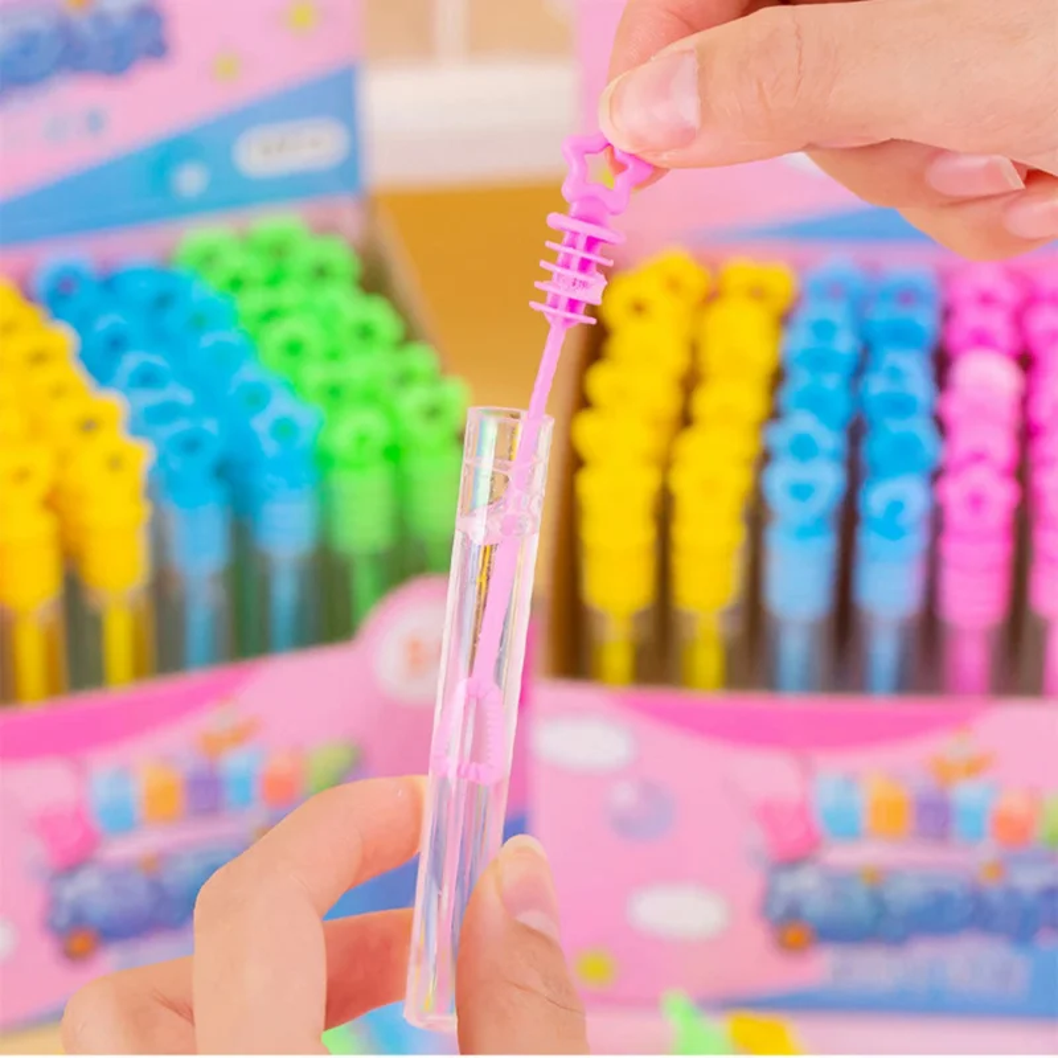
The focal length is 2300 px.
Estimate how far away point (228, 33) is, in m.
0.462
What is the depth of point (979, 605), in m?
0.401
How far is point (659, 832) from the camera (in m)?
0.412
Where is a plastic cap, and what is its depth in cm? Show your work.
Pixel: (799, 571)
Edge pixels: (795, 529), (804, 620)
Apparent size = √((804 - 795)² + (620 - 529)²) = 91 px
Actual size ≈ 1.6 cm
Distance = focal length × actual size / apparent size = 2300 × 1.6 / 91 = 40.4 cm
